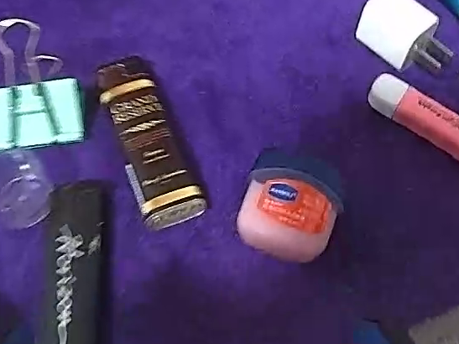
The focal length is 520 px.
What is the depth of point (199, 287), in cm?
18.3
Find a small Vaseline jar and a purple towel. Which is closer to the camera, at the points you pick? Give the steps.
Small Vaseline jar: at (291, 205), depth ≈ 17.6 cm
Purple towel: at (240, 7), depth ≈ 25.0 cm
Depths: 17.6 < 25.0
Closer to the camera: small Vaseline jar
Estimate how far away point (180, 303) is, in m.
0.180
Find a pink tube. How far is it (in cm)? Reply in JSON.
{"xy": [394, 99], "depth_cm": 20.8}
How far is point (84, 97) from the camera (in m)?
0.224
